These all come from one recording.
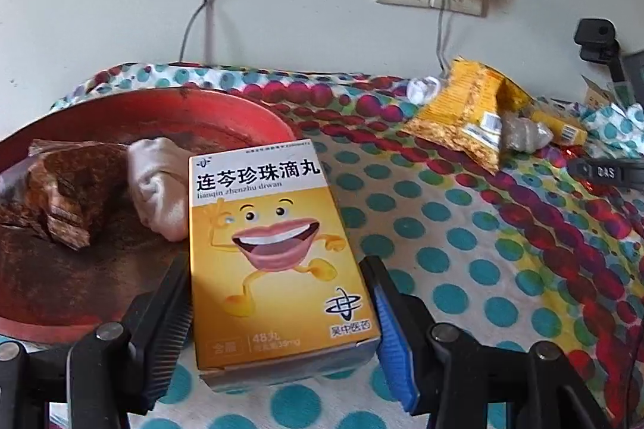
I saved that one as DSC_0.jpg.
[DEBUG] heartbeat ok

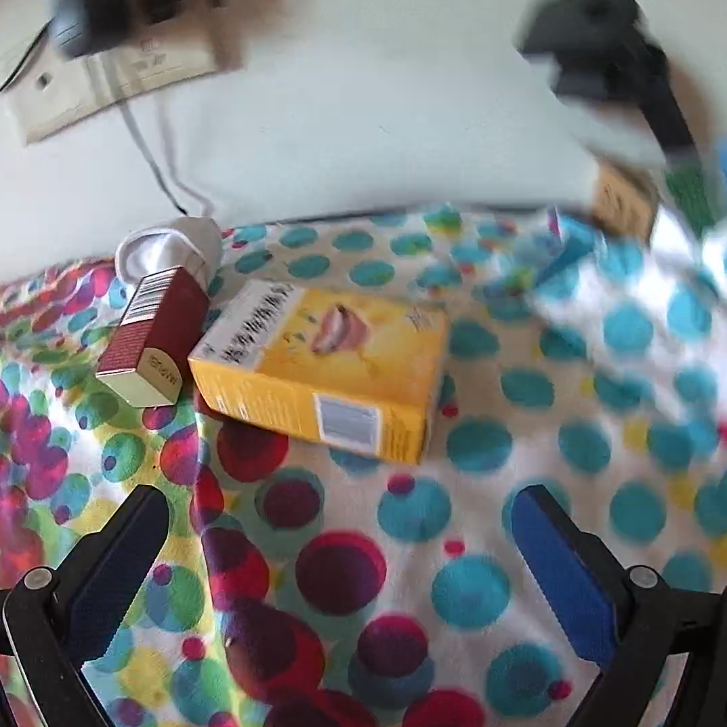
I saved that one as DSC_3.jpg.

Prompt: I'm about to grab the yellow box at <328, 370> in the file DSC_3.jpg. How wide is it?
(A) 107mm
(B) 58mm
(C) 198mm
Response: (B)

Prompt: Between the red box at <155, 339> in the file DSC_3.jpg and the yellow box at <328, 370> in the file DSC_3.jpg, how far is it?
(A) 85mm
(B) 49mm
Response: (A)

